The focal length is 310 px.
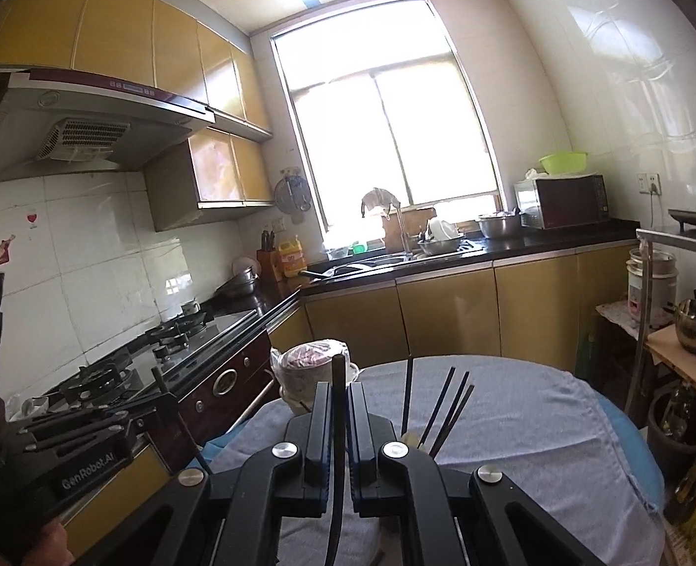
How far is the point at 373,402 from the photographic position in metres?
0.66

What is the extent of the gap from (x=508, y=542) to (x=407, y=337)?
4.245ft

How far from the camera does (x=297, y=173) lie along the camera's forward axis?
5.937 feet

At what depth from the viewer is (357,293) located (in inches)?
51.66

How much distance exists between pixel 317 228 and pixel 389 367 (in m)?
1.24

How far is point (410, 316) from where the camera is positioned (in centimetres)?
127.8

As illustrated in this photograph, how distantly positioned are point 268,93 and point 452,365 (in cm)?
194.5

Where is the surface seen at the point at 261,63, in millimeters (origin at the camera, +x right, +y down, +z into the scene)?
(-571, -1558, 1661)

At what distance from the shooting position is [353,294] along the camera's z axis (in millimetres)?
1315

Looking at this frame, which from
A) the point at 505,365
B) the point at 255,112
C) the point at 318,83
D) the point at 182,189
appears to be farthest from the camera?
the point at 318,83

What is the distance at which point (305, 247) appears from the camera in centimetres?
190.0

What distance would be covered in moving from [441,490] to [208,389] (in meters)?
0.76

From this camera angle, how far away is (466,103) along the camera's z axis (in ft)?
5.10

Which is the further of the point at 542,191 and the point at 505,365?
the point at 542,191

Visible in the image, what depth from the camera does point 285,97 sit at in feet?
5.61

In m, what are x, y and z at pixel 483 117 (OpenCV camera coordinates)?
(0.814, -1.010, 1.510)

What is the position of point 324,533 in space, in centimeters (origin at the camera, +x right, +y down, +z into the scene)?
(-3.0, 35.5, 32.7)

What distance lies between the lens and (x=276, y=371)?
619 millimetres

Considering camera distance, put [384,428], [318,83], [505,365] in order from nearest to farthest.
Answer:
[384,428] < [505,365] < [318,83]

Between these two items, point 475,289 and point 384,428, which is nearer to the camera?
point 384,428

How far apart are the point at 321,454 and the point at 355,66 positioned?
2.15m

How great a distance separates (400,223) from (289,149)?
852mm
